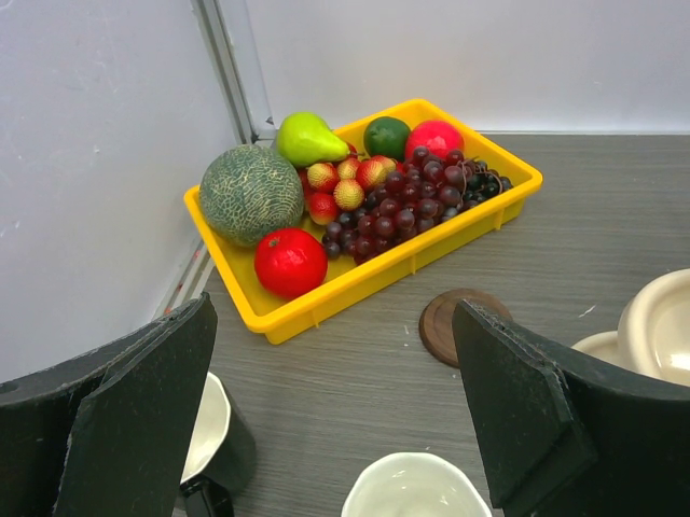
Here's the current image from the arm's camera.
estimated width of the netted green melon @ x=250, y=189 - 112 mm
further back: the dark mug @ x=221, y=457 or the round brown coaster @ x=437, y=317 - The round brown coaster
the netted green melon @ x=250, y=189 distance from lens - 447 mm
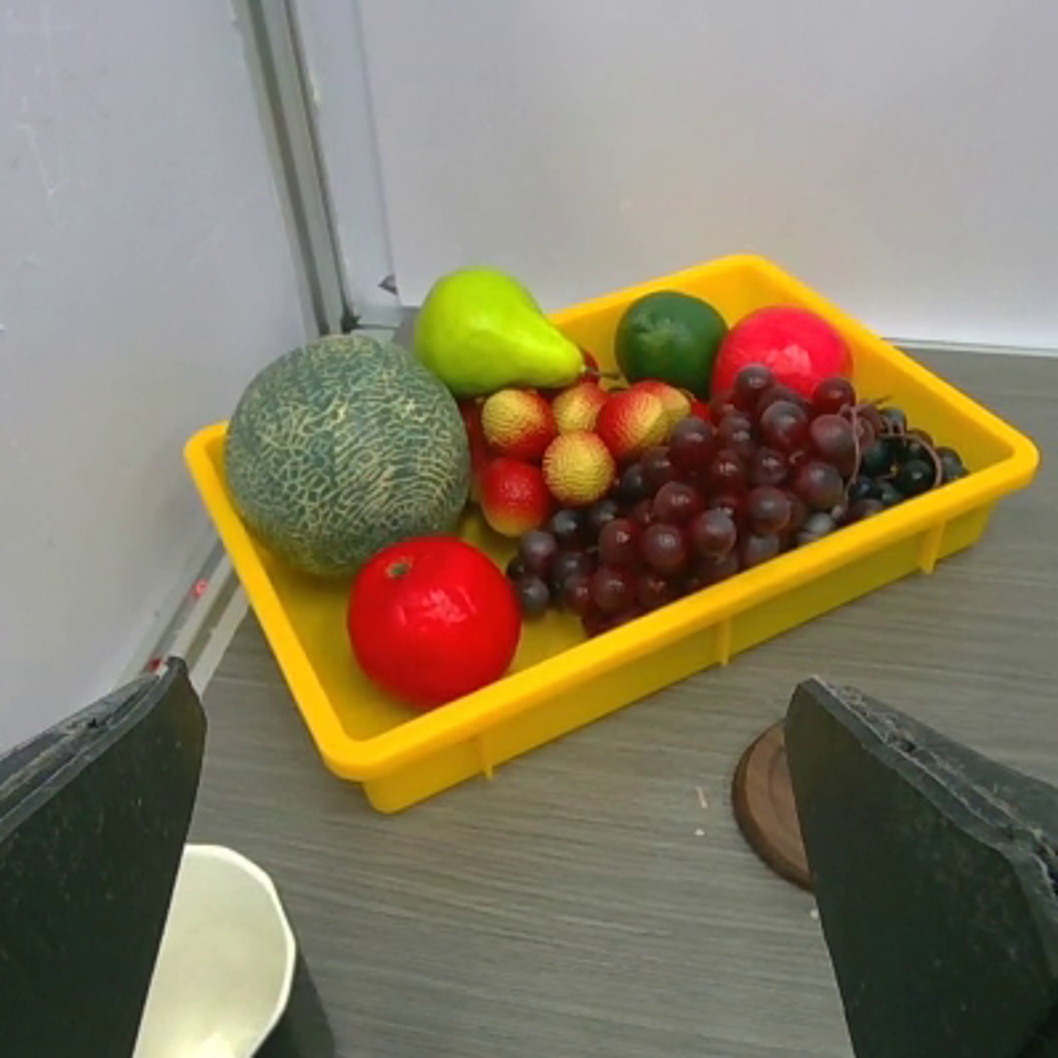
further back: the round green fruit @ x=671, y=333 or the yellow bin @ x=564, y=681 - The round green fruit
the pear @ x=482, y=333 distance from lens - 520 mm
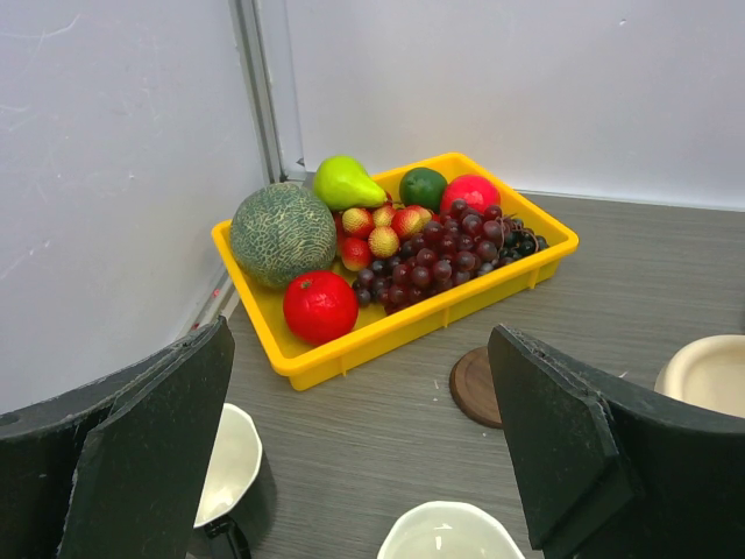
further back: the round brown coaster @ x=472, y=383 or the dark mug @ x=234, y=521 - The round brown coaster
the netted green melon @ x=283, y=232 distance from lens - 471 mm
